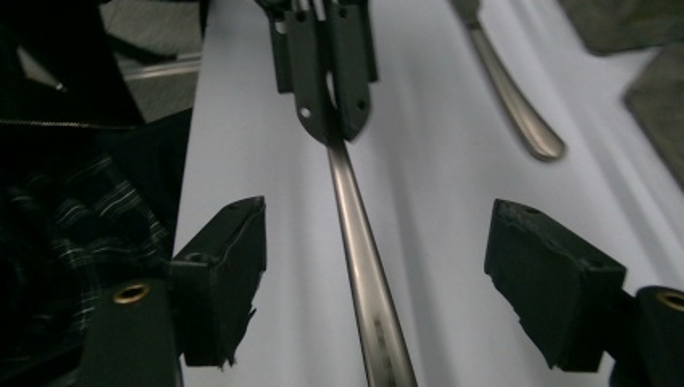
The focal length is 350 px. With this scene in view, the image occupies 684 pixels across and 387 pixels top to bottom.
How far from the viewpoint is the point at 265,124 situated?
218 mm

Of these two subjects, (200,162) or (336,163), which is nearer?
(336,163)

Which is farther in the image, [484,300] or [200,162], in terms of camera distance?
[200,162]

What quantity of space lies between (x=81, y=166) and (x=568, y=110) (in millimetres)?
339

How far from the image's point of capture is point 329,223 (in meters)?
0.18

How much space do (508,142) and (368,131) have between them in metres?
0.08

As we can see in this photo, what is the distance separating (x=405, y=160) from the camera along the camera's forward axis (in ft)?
0.65

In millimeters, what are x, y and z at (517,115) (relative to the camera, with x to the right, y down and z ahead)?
(101, -45, 201)

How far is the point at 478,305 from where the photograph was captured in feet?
0.52

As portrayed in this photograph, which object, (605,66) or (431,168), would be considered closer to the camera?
(431,168)

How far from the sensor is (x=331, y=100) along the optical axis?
0.12 m

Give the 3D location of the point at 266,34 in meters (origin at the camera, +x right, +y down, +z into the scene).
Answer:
(-0.055, -0.117, 0.258)

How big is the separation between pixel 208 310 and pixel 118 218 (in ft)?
0.79

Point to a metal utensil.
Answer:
(367, 266)

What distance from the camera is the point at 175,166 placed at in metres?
0.27

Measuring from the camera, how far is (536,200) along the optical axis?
17.9cm

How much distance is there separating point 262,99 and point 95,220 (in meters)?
0.15

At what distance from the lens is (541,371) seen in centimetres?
14.3
